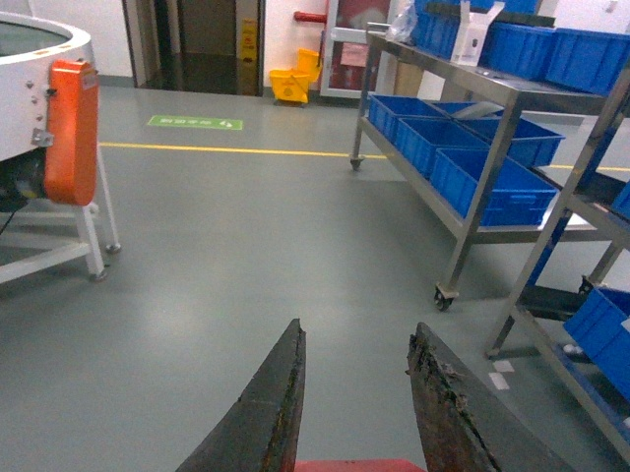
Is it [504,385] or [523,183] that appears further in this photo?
[523,183]

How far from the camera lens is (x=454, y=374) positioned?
0.256 feet

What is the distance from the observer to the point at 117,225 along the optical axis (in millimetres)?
1972

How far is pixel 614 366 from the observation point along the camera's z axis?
3.596 feet

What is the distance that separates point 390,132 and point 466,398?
233.9cm

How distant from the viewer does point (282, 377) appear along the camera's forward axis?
3.05 inches

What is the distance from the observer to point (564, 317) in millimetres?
1415

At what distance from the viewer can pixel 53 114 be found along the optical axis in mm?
1189

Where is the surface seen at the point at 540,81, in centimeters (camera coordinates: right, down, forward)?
(87.3, -65.6, 155.1)

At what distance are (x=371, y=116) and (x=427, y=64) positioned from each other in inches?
31.52

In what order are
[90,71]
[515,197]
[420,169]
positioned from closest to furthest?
[90,71] → [515,197] → [420,169]

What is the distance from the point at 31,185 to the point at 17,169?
5.7 centimetres

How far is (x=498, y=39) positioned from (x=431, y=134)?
0.644 metres

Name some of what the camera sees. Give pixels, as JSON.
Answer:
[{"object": "red block", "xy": [358, 464]}]

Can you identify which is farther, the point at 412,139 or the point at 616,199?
the point at 412,139

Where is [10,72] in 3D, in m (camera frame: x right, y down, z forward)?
(-0.842, -0.469, 1.055)

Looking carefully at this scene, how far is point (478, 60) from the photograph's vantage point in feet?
5.837

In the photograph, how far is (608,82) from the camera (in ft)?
4.178
